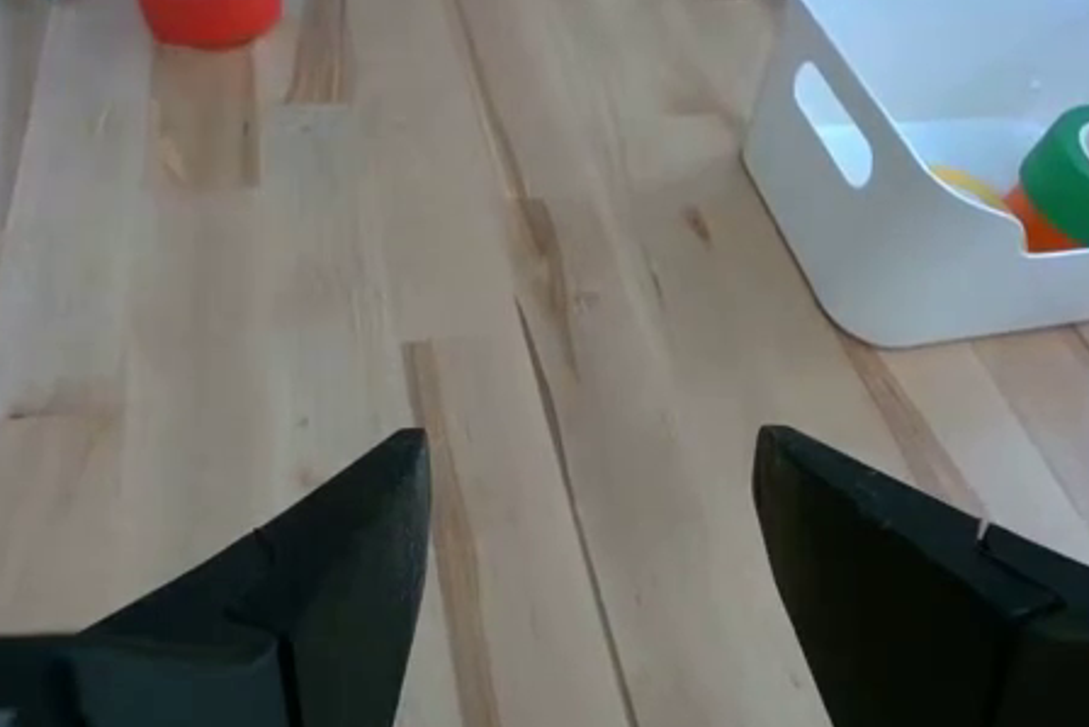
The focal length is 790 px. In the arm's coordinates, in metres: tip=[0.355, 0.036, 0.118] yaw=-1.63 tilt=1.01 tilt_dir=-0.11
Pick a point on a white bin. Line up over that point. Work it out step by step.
White bin: at (961, 49)
Going straight down, the gripper lands at: (534, 703)
Error right in the picture ~ 0.191 m
Error up in the picture ~ 0.272 m
Picture right, in the arm's axes = (cos(yaw), sin(yaw)) = (cos(-1.63), sin(-1.63)) = (-0.059, -0.998)
Picture up, in the arm's axes = (-sin(yaw), cos(yaw)) = (0.998, -0.059)
Move = error right * picture right + error up * picture up = 0.191 * (-0.059, -0.998) + 0.272 * (0.998, -0.059) = (0.260, -0.207) m
New position = tip + move = (0.355, 0.036) + (0.260, -0.207) = (0.615, -0.171) m
Length of the move = sqrt(0.260**2 + (-0.207)**2) = 0.332 m
Lined up to begin with (within 0.02 m)? 0.332 >= 0.02, so no
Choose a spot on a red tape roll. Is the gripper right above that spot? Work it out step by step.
Red tape roll: at (210, 3)
Going straight down, the gripper lands at: (534, 703)
Error right in the picture ~ -0.144 m
Error up in the picture ~ 0.268 m
Picture right, in the arm's axes = (cos(yaw), sin(yaw)) = (cos(-1.63), sin(-1.63)) = (-0.059, -0.998)
Picture up, in the arm's axes = (-sin(yaw), cos(yaw)) = (0.998, -0.059)
Move = error right * picture right + error up * picture up = -0.144 * (-0.059, -0.998) + 0.268 * (0.998, -0.059) = (0.276, 0.128) m
New position = tip + move = (0.355, 0.036) + (0.276, 0.128) = (0.631, 0.164) m
Length of the move = sqrt(0.276**2 + 0.128**2) = 0.304 m
Lined up (within 0.02 m)? 0.304 >= 0.02, so no
